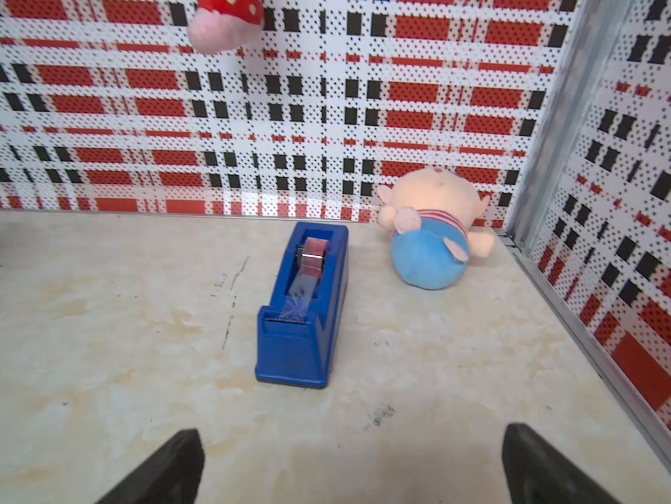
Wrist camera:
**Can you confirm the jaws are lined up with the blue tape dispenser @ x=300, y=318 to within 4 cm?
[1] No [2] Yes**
1

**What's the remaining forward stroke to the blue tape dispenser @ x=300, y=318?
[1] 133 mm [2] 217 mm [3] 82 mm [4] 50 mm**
1

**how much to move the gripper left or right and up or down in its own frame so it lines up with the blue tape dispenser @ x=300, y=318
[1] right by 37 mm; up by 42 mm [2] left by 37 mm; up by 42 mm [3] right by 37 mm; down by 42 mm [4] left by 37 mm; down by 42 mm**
4

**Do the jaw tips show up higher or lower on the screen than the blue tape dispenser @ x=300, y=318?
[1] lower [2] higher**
1

